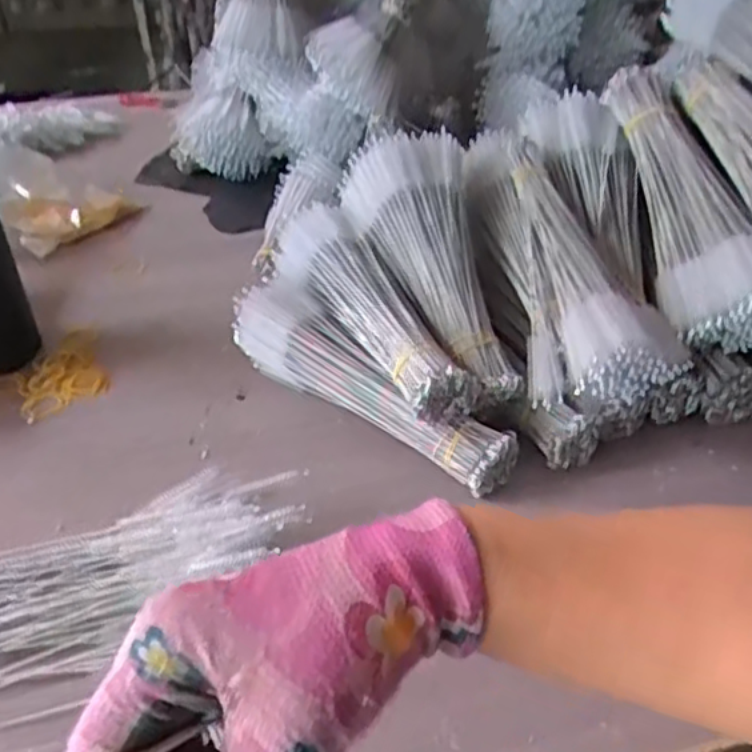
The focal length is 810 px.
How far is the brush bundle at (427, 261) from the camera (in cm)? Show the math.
Edges: (415, 134), (486, 406)
Actual span ~ 22.5 cm
Span in the image = sqrt((486 - 415)**2 + (406 - 134)**2) = 281 px
Distance from the camera = focal length * actual span / span in the image = 810 * 22.5 / 281 = 64.9 cm
